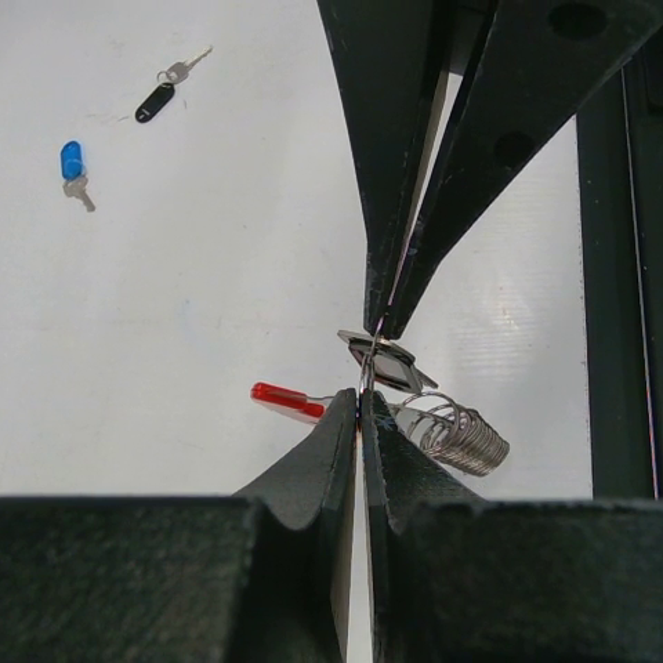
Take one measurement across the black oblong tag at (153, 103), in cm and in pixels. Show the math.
Actual size ≈ 4.8 cm
Endpoints: (137, 121), (171, 84)
Apparent size = √((171 − 137)² + (121 − 84)²) = 50 px
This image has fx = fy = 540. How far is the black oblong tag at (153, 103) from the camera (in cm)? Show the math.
Distance from the camera = focal length × actual size ÷ apparent size = 540 × 4.8 ÷ 50 = 51.8 cm
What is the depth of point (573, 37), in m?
0.082
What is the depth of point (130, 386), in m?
0.425
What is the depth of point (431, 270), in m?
0.141
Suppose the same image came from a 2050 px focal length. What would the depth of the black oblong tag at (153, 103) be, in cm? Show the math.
Distance from the camera = focal length × actual size ÷ apparent size = 2050 × 4.8 ÷ 50 = 196.8 cm
